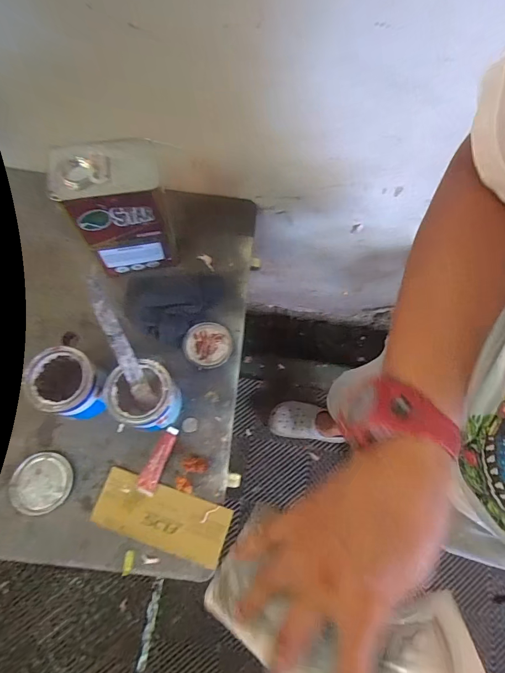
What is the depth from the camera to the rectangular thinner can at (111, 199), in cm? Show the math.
Edges: (111, 140), (111, 274)
True span across the view: about 24.7 cm
Apparent span = 274 - 140 = 134 px
Focal length: about 380 px
Depth = focal length * true span / apparent span = 380 * 24.7 / 134 = 70.0 cm
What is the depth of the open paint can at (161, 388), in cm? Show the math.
Edges: (102, 394), (181, 394)
True span across the view: about 13.8 cm
Apparent span = 181 - 102 = 79 px
Depth = focal length * true span / apparent span = 380 * 13.8 / 79 = 66.4 cm
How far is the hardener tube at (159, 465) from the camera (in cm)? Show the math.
Edges: (174, 428), (142, 493)
True span across the view: about 13.0 cm
Apparent span = sqrt((174 - 142)^2 + (493 - 428)^2) = 72 px
Depth = focal length * true span / apparent span = 380 * 13.0 / 72 = 68.6 cm
